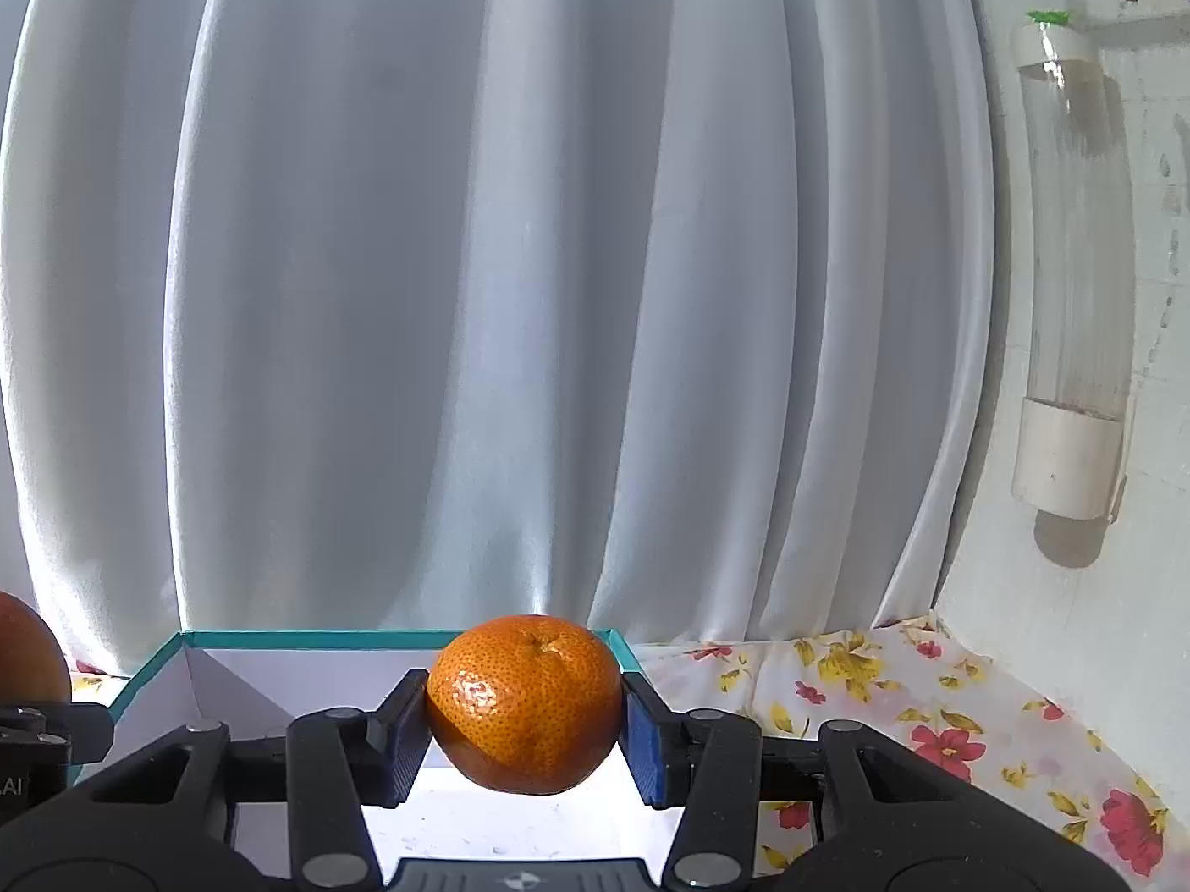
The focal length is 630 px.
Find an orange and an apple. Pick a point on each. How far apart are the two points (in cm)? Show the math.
Orange: pixel (524, 695), depth ≈ 11.9 cm
Apple: pixel (21, 664), depth ≈ 13.4 cm
Offset in the image plane ≈ 14.1 cm
Depth offset = 13.4 - 11.9 = 1.5 cm
Distance = √(offset in the image plane² + depth offset²) = √(14.1² + 1.5²) = 14.2 cm
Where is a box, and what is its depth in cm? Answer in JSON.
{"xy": [247, 680], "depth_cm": 38.0}
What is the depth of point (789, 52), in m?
0.346
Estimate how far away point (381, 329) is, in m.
0.426
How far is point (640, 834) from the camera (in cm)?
31.6
